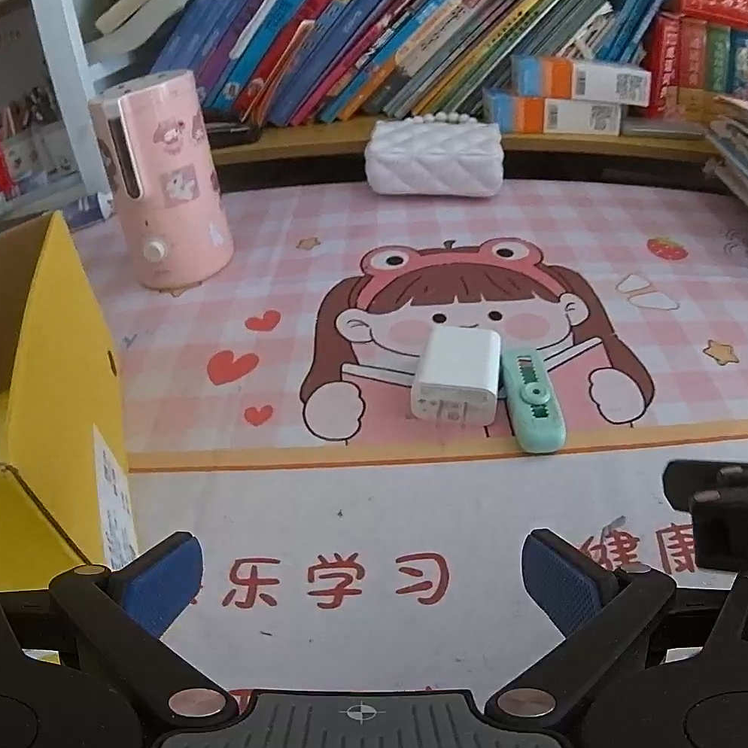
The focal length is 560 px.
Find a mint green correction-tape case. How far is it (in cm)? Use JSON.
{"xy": [533, 405], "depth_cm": 27.6}
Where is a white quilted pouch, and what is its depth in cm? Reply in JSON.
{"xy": [434, 156], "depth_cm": 45.2}
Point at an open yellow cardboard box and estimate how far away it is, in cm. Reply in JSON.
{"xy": [62, 366], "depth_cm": 21.7}
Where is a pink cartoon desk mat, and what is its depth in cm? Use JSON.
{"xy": [701, 305], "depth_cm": 35.2}
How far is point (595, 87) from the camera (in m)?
0.473
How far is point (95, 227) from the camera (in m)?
0.539
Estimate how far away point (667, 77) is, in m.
0.492
